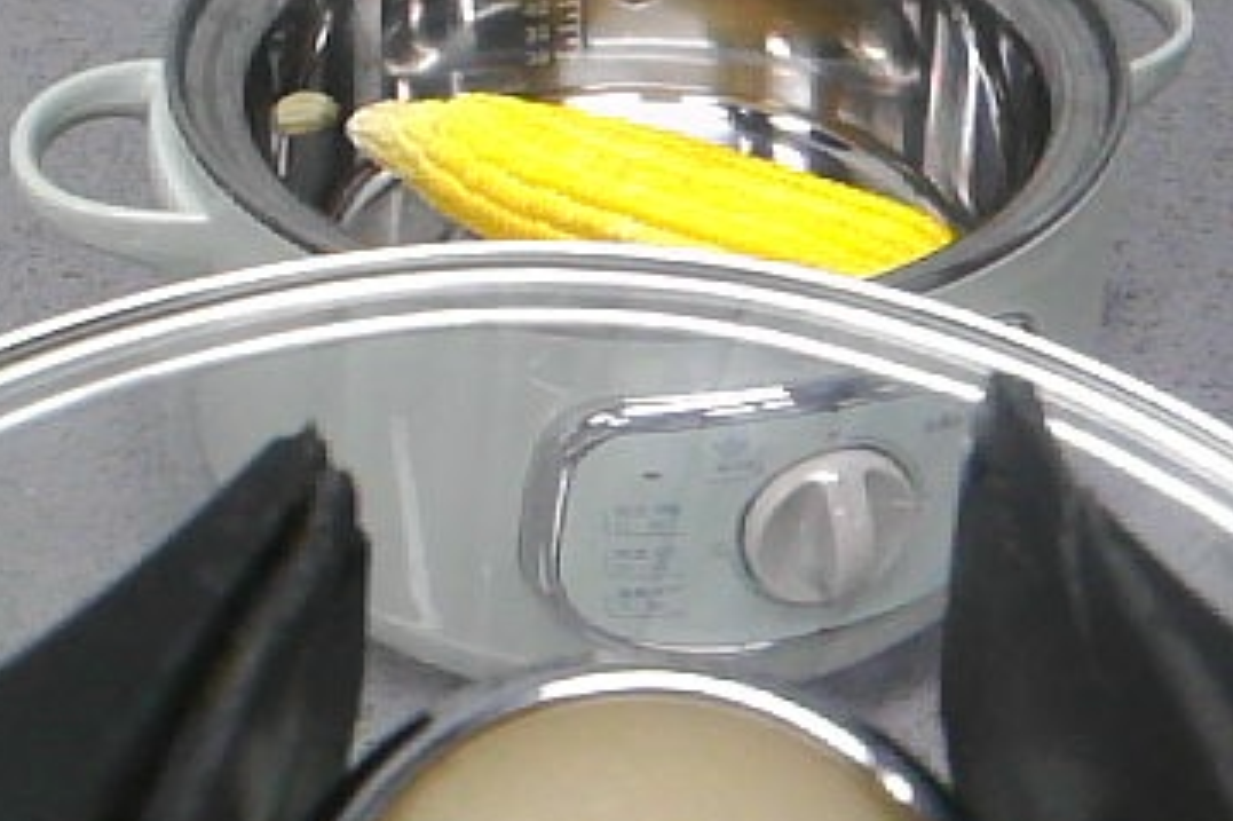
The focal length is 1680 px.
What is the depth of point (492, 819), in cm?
9.7
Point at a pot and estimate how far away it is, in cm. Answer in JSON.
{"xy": [784, 1], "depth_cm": 51.6}
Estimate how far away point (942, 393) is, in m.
0.20
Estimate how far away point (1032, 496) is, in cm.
11.5
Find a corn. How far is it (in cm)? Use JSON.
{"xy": [520, 166], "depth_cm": 44.9}
